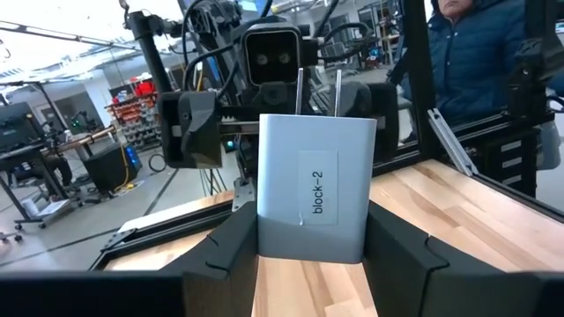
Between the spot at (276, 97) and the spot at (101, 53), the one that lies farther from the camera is the spot at (101, 53).
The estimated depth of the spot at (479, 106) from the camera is 45.5 in.
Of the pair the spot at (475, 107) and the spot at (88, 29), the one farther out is the spot at (88, 29).
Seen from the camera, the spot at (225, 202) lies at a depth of 25.9 in.
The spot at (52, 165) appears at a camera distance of 153.8 in.
